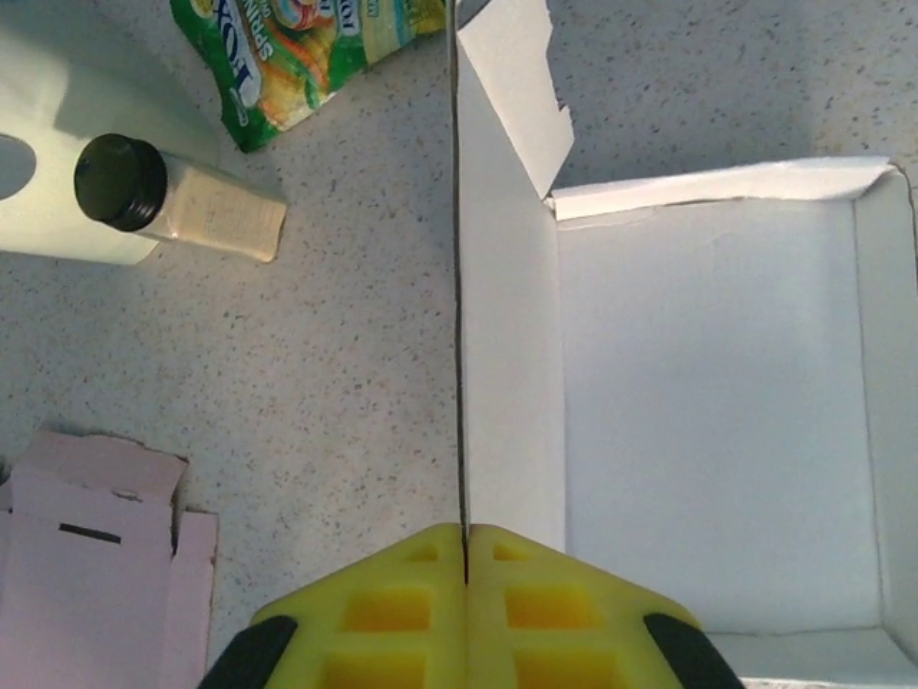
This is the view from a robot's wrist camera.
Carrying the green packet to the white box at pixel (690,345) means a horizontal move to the right in the frame.
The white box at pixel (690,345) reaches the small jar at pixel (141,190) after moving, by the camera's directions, 25.0 cm to the left, 6.9 cm up and 1.1 cm back.
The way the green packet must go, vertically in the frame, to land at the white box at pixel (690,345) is down.
